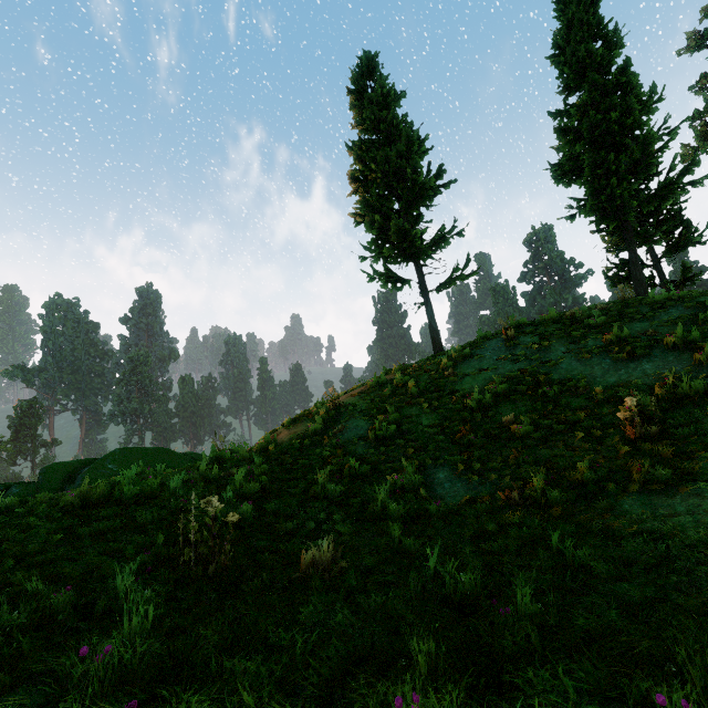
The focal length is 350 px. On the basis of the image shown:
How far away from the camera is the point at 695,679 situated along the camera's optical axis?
148cm

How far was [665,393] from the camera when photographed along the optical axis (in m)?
6.55

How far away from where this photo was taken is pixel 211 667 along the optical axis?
2066 mm

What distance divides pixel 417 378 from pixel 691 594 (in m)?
9.31

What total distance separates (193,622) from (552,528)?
3604 millimetres

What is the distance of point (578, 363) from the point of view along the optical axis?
29.5 ft

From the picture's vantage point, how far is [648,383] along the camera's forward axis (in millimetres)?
7168

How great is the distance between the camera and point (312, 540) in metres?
4.26

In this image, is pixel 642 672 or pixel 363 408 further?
pixel 363 408

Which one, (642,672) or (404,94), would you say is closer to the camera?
(642,672)

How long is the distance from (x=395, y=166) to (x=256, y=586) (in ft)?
55.5

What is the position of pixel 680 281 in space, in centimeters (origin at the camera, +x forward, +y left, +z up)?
(1988, -1835, 407)

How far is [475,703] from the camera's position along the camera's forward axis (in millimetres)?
1738

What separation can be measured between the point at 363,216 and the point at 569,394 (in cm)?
1242

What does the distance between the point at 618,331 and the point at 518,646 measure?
376 inches

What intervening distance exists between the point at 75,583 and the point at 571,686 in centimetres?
374

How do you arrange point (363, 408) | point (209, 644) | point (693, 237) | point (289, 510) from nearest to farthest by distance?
point (209, 644) → point (289, 510) → point (363, 408) → point (693, 237)

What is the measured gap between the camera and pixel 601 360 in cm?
874

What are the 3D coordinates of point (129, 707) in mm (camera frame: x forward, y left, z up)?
(1453, 920, -1451)

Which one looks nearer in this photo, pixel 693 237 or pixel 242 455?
pixel 242 455

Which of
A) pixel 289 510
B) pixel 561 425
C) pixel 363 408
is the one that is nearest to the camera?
pixel 289 510

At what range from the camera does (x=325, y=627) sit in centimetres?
242

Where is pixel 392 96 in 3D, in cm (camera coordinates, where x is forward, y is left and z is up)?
(1739, -187, 1264)
